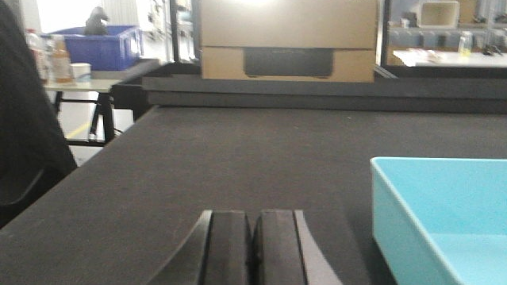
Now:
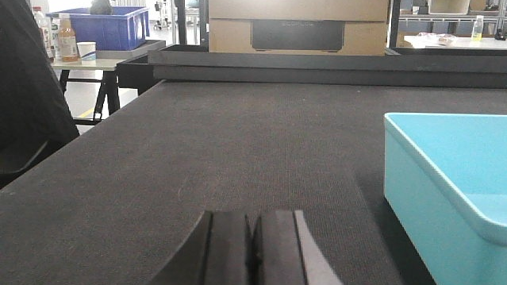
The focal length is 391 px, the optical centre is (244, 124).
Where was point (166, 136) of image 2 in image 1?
[161, 170]
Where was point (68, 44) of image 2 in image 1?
[62, 65]
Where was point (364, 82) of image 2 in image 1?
[354, 108]
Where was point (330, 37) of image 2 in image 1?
[320, 64]
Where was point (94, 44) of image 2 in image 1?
[88, 65]
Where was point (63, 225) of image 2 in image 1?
[62, 272]
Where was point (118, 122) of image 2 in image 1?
[113, 154]
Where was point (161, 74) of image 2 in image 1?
[155, 99]
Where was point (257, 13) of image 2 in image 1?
[250, 41]
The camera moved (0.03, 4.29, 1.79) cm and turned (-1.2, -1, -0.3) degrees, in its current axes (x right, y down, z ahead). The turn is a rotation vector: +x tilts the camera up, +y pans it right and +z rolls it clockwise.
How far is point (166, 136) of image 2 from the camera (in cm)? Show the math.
Match in image 1: (161, 170)
Lens distortion: small
Corrected for the turn = (161, 170) rotated by (1.2, 1, 0.3) degrees = (168, 161)
Disparity in y = 161 − 136 = 25 px
Pixels from centre = 161 − 124 = 37 px
Depth = (focal length × move down − pixels from centre × move ahead) / disparity = (391 × 4.29 − 37 × 1.79) / 25 = (1677.39 − 66.23) / 25 = 1611.16 / 25 = 64.4 cm
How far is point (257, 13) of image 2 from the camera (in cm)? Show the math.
Match in image 1: (250, 41)
Lens distortion: small
Corrected for the turn = (250, 41) rotated by (1.2, 1, 0.3) degrees = (257, 32)
Disparity in y = 32 − 13 = 19 px
Pixels from centre = 32 − 124 = -92 px
Depth = (focal length × move down − pixels from centre × move ahead) / disparity = (391 × 4.29 − (-92) × 1.79) / 19 = (1677.39 − (-164.68)) / 19 = 1842.07 / 19 = 97.0 cm
